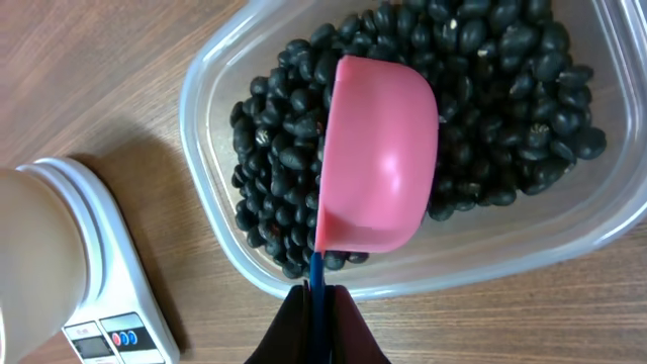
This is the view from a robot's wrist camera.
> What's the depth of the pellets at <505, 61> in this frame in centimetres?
11.4
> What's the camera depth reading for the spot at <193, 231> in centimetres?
26.4
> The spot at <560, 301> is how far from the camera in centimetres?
16.2
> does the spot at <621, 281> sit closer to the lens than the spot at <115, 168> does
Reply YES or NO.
YES
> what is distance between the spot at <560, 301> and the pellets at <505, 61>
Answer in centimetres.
12.5
